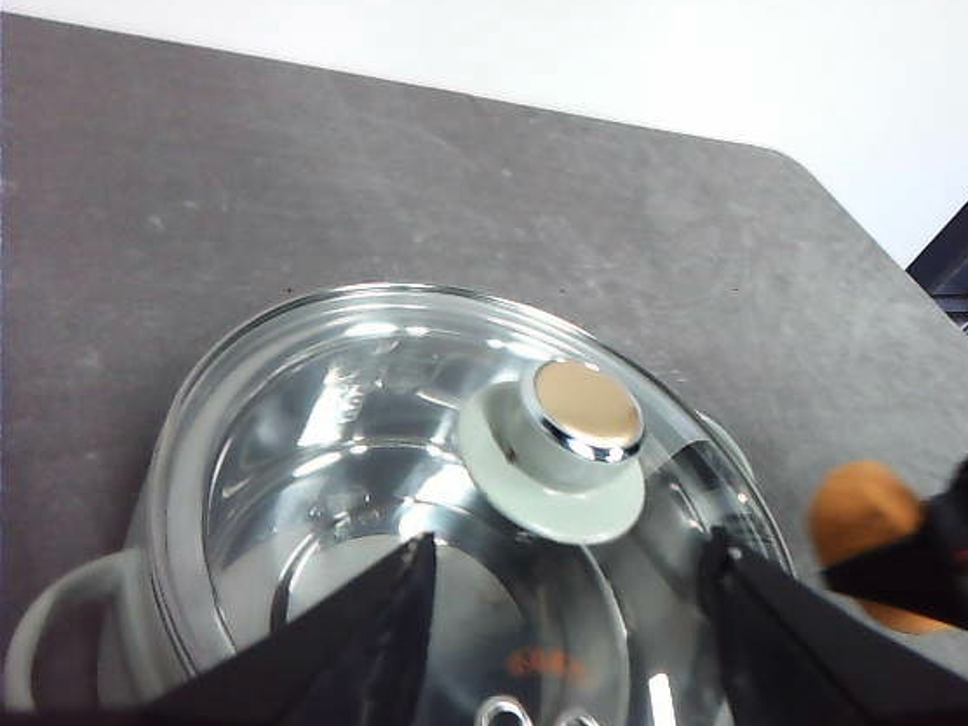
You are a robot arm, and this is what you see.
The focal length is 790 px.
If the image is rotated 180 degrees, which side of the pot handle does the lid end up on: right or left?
Left.
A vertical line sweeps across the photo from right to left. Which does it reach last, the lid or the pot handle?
The pot handle.
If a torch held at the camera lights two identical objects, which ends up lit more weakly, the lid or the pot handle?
The lid.
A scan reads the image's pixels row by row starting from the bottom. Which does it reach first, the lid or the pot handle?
The pot handle.
